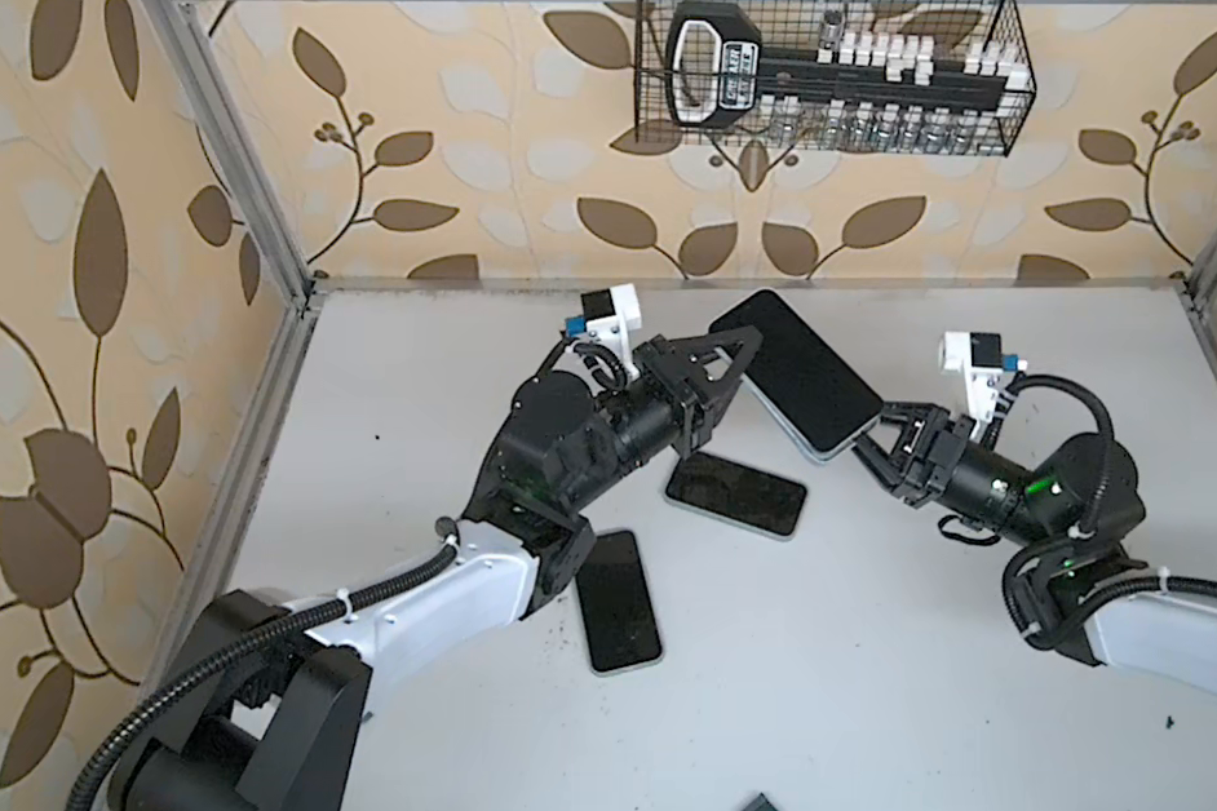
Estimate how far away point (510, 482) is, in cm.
67.7
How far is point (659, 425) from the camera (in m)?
0.713
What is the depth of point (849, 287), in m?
1.234
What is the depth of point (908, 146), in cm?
90.8
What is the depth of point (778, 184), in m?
1.143
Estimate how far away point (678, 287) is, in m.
1.266
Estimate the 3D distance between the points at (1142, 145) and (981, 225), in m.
0.198
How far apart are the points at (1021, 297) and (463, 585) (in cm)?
90.3
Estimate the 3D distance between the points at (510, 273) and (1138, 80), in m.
0.780
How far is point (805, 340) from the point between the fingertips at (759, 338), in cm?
3.7
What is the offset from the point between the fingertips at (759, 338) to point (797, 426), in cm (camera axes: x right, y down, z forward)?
2.6, 6.9, -4.3
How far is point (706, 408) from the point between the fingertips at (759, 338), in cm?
8.7
